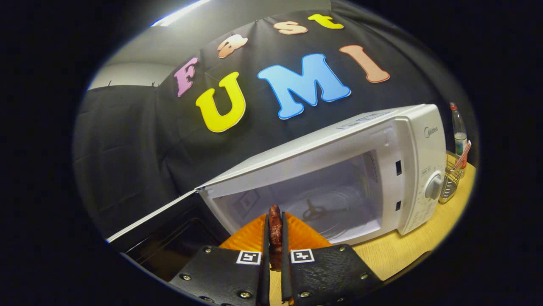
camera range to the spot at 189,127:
69.3 centimetres
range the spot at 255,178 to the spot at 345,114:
49.8 centimetres
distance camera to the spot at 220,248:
6.4 centimetres
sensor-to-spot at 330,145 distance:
13.4 centimetres
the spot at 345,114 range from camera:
48.5 centimetres
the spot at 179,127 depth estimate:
71.4 centimetres
